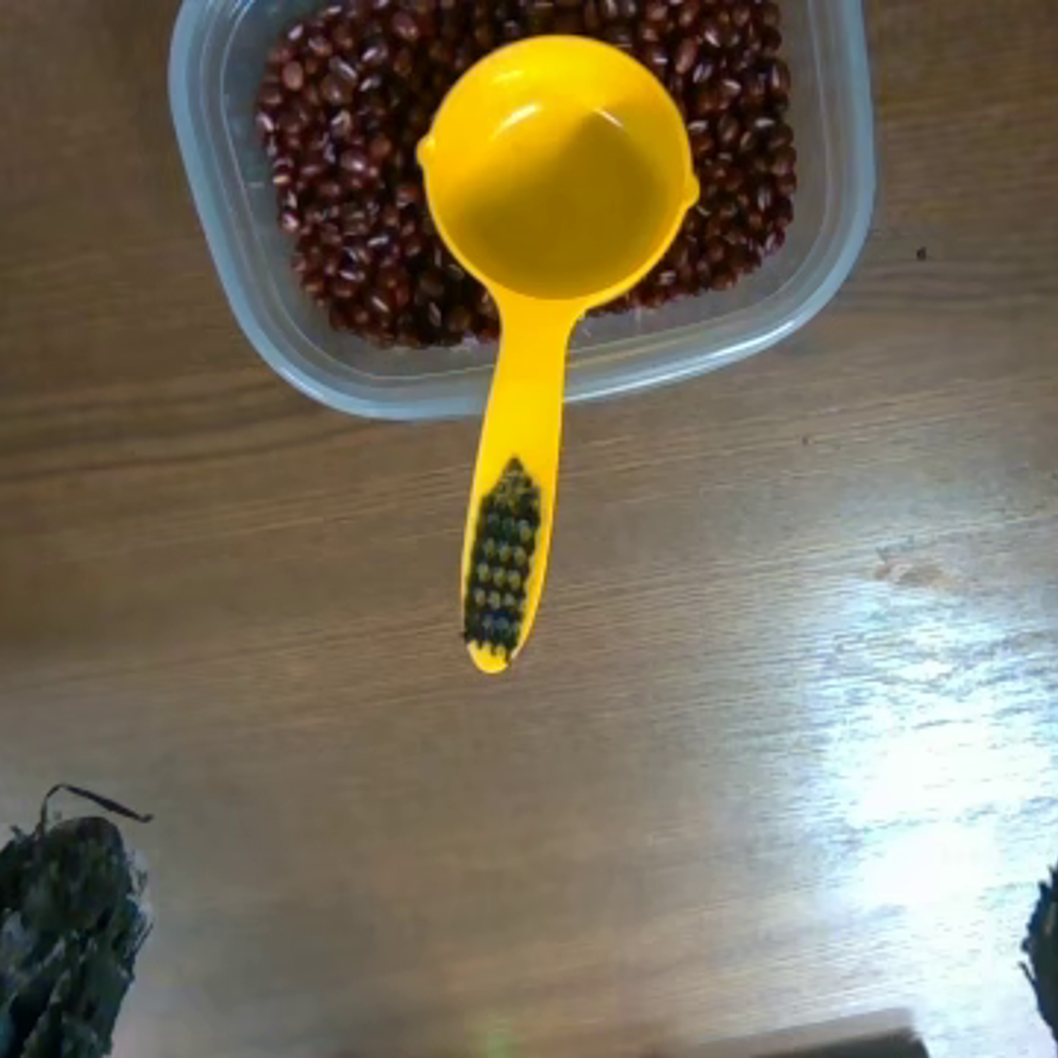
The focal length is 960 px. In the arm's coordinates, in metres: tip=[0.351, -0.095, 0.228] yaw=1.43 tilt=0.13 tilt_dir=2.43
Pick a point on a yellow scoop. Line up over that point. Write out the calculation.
Yellow scoop: pixel (556, 145)
Going straight down, the gripper lands at: (557, 477)
Offset right in the image ≈ 0.002 m
Offset up in the image ≈ 0.079 m
Image right, in the arm's axes = (cos(yaw), sin(yaw)) = (cos(1.43), sin(1.43)) = (0.140, 0.990)
Image up, in the arm's axes = (-sin(yaw), cos(yaw)) = (-0.990, 0.140)
Move = offset right · image right + offset up · image up = 0.002 · (0.140, 0.990) + 0.079 · (-0.990, 0.140) = (-0.078, 0.013) m
New position = tip + move = (0.351, -0.095) + (-0.078, 0.013) = (0.273, -0.082) m
Length of the move = √((-0.078)² + 0.013²) = 0.079 m
Already lined up (within 0.02 m)? 0.079 ≥ 0.02, so no
